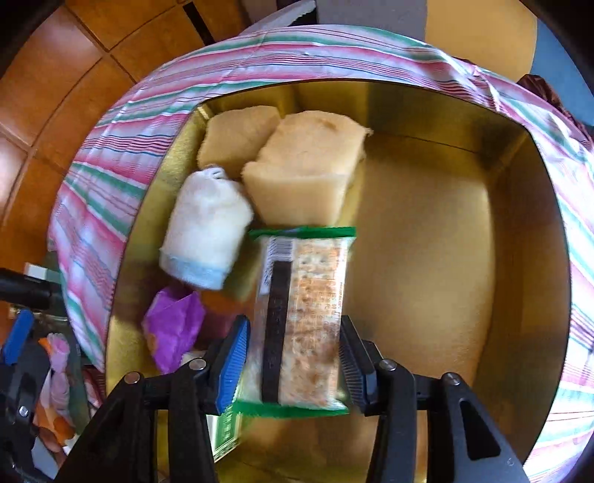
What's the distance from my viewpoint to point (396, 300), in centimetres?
About 12.7 cm.
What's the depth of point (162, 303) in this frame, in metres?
About 0.122 m.
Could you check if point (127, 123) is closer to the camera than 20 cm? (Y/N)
N.
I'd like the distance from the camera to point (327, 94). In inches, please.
About 5.2 in.
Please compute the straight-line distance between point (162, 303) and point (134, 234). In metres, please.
About 0.051 m.
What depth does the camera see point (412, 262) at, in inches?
About 5.1 in.
